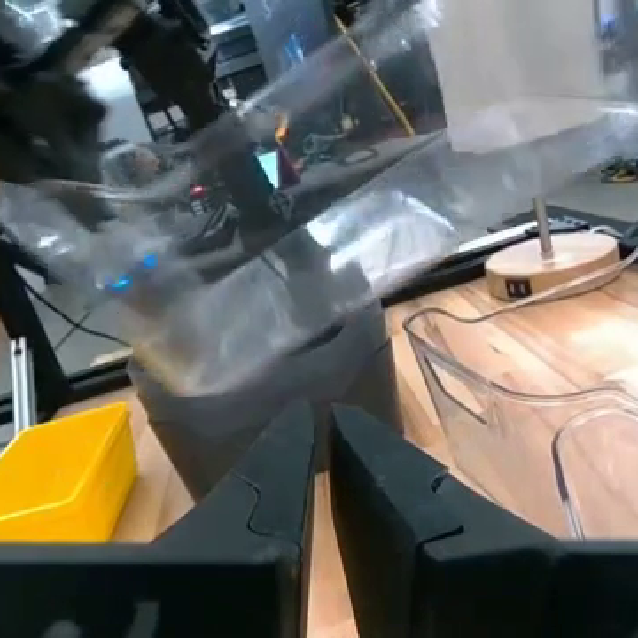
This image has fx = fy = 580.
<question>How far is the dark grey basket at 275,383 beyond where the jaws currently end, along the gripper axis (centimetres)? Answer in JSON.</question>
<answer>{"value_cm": 28.0}</answer>
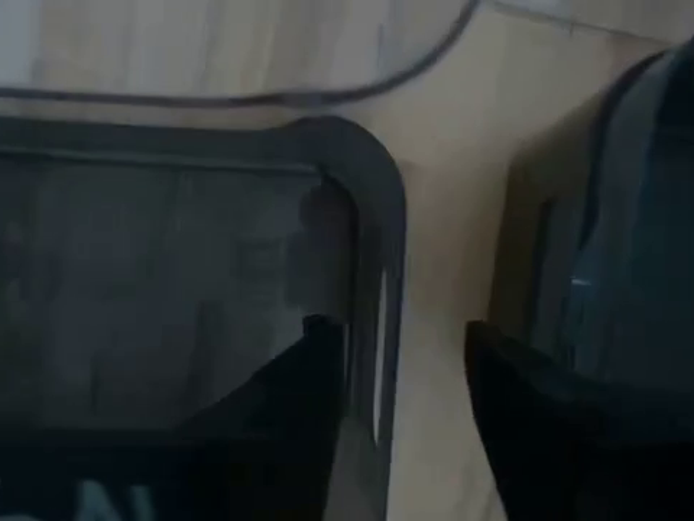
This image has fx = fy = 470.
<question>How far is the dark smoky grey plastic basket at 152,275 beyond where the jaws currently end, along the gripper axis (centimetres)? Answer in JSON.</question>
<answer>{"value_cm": 5.1}</answer>
